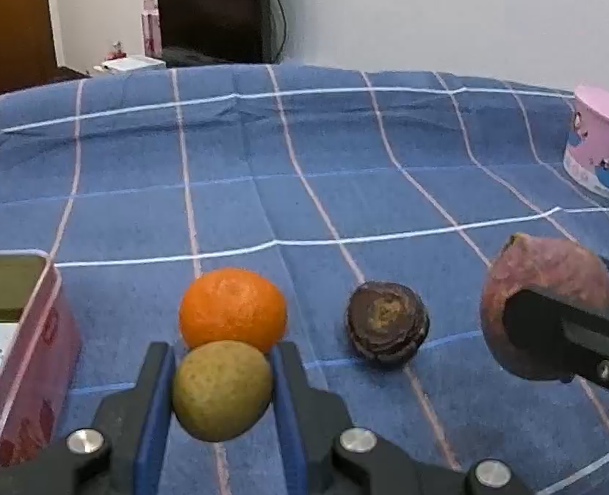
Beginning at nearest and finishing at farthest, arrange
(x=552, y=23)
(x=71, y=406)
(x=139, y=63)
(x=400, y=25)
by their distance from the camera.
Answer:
(x=71, y=406)
(x=552, y=23)
(x=400, y=25)
(x=139, y=63)

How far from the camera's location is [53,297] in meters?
0.164

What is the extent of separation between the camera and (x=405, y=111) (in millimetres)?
404

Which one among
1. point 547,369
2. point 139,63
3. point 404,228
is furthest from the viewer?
point 139,63

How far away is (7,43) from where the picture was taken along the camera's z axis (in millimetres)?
3153

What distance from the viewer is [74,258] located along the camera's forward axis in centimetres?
24.6

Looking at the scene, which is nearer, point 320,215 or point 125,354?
point 125,354

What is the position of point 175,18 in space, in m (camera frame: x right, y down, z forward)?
(-0.558, -1.059, 1.813)

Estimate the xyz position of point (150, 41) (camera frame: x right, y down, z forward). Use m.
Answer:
(-0.781, -1.102, 2.100)

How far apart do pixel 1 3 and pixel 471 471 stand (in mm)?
4518

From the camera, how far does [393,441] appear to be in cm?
16.7

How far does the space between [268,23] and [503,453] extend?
1616 millimetres

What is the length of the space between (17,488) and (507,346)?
0.136 m

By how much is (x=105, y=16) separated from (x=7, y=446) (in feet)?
11.034

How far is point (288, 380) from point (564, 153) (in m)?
0.471

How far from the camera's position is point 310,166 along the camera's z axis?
362 mm

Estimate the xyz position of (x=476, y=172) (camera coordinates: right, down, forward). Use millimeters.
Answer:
(158, -67, 385)

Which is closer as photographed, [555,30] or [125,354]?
[125,354]

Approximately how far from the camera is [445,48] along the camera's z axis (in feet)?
3.856

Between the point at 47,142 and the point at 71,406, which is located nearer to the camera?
the point at 71,406

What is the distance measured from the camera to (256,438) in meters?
0.164

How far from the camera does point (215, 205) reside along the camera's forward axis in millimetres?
306

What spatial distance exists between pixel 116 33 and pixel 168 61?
1.104 meters
